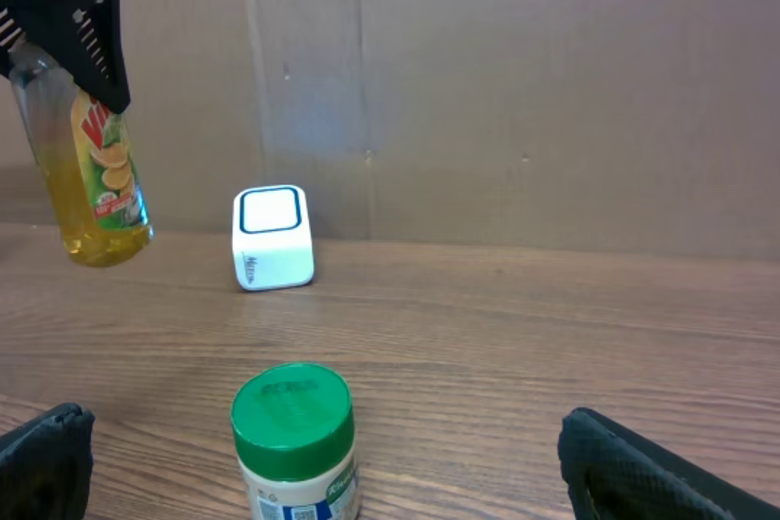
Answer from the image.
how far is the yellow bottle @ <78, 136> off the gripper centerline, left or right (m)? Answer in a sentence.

Taken left-right from the claw, the yellow bottle @ <78, 136> is located 0.143 m to the left.

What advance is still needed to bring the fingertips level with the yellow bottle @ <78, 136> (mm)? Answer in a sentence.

Along where the gripper points, the separation between its tips and the yellow bottle @ <78, 136> is 187 mm.

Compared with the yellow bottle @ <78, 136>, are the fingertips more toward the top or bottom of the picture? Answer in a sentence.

The fingertips are closer to the bottom edge than the yellow bottle @ <78, 136>.

